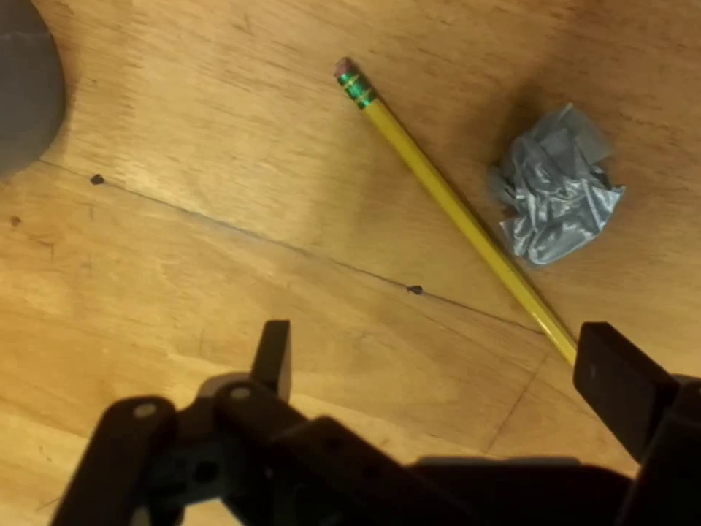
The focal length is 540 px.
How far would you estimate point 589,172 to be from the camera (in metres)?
0.185

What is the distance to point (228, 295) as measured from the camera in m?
0.246

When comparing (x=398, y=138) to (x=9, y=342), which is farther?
(x=9, y=342)

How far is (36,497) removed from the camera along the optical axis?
0.317m

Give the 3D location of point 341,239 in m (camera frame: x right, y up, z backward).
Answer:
(-0.004, 0.010, -0.229)

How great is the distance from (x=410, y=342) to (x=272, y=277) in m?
0.071

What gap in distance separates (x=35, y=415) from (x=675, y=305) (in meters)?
0.322

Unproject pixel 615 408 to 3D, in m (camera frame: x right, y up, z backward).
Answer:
(0.069, -0.038, -0.141)

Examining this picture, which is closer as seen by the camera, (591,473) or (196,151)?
(591,473)

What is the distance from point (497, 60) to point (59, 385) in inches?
10.26

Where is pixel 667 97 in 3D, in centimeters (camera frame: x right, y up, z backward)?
(11.3, 5.9, -19.5)

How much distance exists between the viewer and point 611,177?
0.209 meters

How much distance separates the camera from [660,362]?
24.4cm

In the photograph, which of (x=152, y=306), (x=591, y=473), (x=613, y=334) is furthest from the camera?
(x=152, y=306)

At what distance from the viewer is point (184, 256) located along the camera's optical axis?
0.782 feet

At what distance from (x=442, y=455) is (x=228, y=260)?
14.9cm

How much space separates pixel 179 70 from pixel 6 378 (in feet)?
0.633

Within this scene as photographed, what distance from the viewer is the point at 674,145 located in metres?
0.202

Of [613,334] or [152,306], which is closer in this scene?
[613,334]

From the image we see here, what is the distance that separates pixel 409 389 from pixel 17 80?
0.206m

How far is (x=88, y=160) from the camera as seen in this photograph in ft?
0.727

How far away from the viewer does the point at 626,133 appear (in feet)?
0.661

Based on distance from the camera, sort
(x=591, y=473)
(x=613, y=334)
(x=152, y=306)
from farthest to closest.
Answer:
(x=152, y=306) → (x=613, y=334) → (x=591, y=473)
